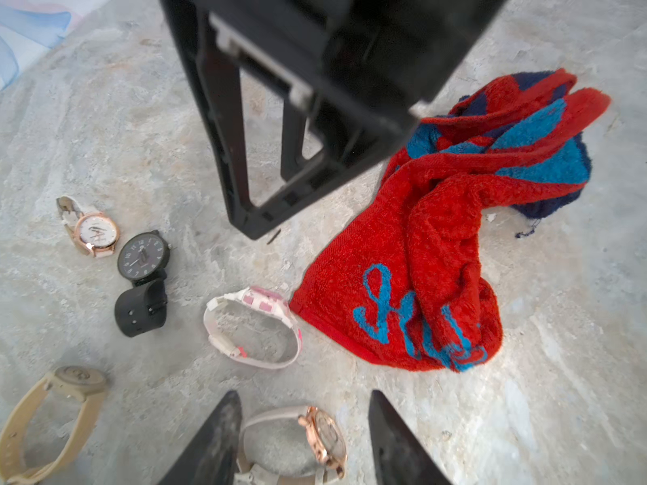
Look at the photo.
How far ahead of your fingertips is the black watch located at column 144, row 255, counting only the way the gripper faces? 13.0 centimeters
Given the gripper's current pointing direction, how far ahead of the fingertips is the red towel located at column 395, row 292? 9.6 centimeters
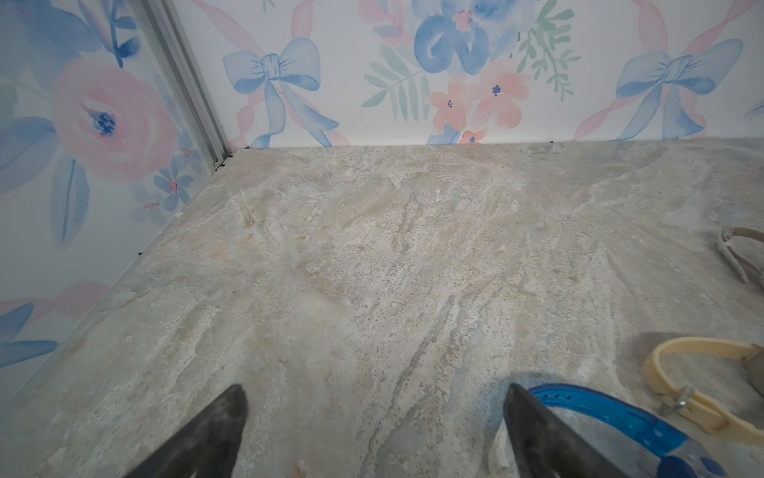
How far ahead of your fingertips is the blue watch, counting only the way the gripper faces? 0.7 centimeters
